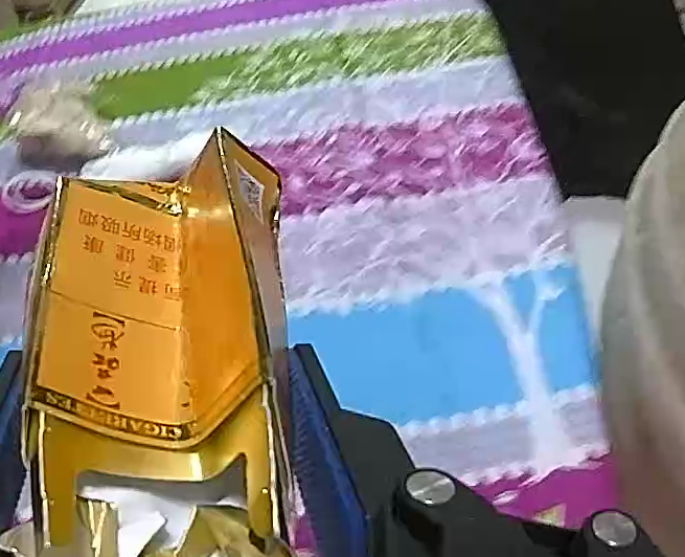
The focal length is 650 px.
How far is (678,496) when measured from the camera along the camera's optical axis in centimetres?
18.8

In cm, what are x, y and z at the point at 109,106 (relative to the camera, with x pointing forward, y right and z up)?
(39.3, -15.2, 11.4)

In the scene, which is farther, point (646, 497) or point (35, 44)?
point (35, 44)

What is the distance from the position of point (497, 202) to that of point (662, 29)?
1.010m

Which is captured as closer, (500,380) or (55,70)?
(500,380)

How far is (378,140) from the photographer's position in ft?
1.124

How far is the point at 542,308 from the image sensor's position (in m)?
0.263

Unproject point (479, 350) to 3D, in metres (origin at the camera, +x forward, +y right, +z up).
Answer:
(0.254, 0.056, -0.029)

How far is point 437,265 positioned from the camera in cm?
28.4

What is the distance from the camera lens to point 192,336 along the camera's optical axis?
0.118 meters

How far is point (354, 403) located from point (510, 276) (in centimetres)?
9.0

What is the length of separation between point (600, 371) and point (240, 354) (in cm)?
18.3

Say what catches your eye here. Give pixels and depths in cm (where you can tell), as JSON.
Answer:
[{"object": "torn gold carton", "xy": [156, 317], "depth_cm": 11.8}, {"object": "crumpled clear wrapper", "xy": [56, 130]}]

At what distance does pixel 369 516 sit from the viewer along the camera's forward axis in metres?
0.080

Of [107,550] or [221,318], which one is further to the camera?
[221,318]

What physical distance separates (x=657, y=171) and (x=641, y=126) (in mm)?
910

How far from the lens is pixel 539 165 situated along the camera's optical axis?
0.319 metres

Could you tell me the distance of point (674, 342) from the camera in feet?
0.619
